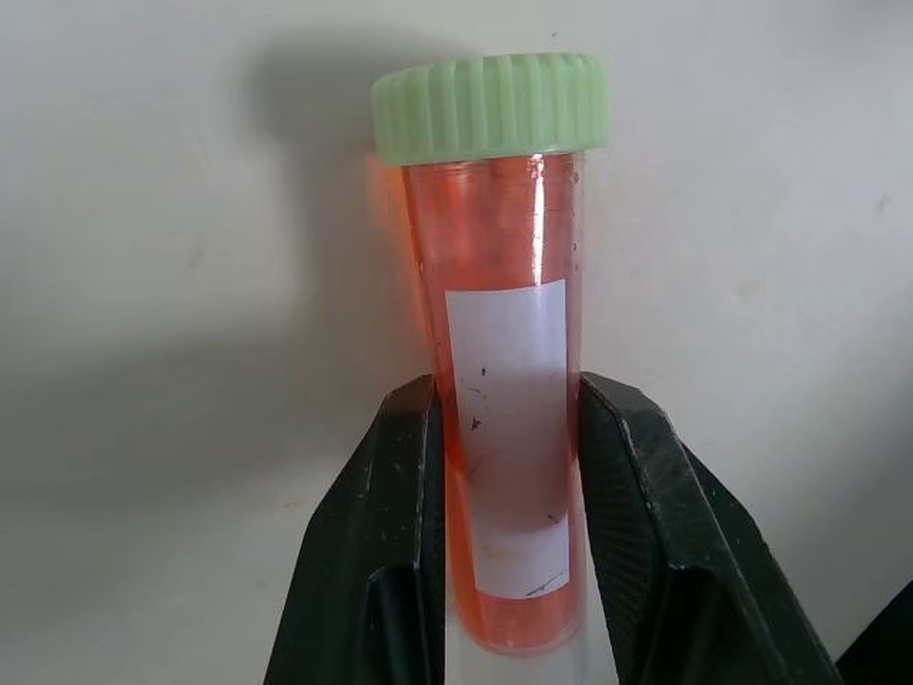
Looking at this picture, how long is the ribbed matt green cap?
3.3 centimetres

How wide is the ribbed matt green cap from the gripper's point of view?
1.2 centimetres

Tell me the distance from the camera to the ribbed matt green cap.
7.0 centimetres

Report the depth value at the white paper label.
8.7 centimetres

